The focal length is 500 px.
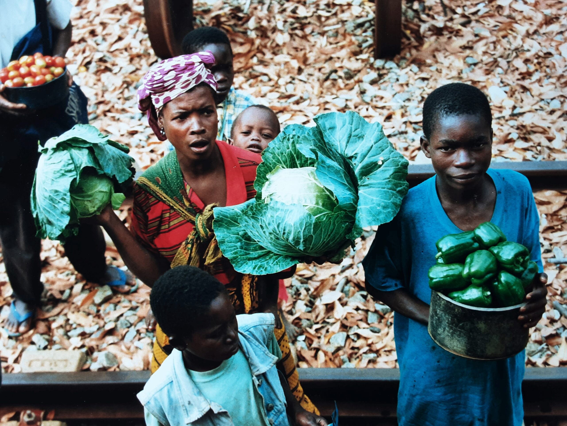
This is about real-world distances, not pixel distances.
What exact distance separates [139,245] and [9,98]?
5.88 feet

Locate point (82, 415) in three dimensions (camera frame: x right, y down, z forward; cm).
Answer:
(-145, 145, 362)

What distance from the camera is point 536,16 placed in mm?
7145

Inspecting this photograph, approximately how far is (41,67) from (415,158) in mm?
3726

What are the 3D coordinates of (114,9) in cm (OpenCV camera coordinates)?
(-272, -327, 809)

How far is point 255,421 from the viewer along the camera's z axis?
2295 mm

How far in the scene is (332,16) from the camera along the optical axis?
299 inches

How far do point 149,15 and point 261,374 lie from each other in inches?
212

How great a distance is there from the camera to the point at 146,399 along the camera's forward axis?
2.12 m

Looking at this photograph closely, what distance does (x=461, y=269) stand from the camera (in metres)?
1.88

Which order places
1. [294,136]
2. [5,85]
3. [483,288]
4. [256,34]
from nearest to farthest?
1. [483,288]
2. [294,136]
3. [5,85]
4. [256,34]

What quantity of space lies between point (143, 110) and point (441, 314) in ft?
5.86

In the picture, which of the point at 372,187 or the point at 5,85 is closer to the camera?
the point at 372,187

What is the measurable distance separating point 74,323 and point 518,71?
19.6ft

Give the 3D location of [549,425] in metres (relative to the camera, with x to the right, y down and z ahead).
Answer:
(1.75, 1.40, 3.31)

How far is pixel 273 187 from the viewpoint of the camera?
2.31 meters

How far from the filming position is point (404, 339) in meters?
2.50

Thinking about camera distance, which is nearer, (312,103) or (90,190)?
(90,190)

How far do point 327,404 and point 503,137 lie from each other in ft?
12.3

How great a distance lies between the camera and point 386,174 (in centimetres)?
215

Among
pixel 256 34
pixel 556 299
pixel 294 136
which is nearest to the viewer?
pixel 294 136

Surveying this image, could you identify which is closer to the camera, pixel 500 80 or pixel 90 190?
pixel 90 190

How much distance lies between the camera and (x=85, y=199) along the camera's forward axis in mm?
2395
